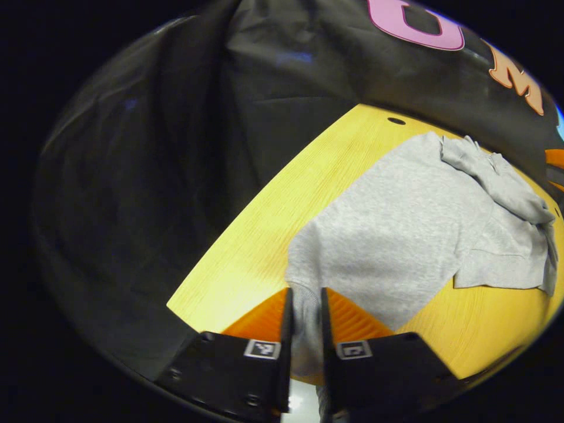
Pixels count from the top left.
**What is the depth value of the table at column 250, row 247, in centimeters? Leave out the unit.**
18.8

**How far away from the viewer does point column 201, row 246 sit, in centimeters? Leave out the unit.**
58.0

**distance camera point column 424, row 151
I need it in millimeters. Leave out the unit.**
257

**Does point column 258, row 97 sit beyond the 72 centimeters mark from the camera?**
no

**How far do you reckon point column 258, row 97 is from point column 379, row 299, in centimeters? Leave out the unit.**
62.9

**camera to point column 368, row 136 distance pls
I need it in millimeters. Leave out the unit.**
330

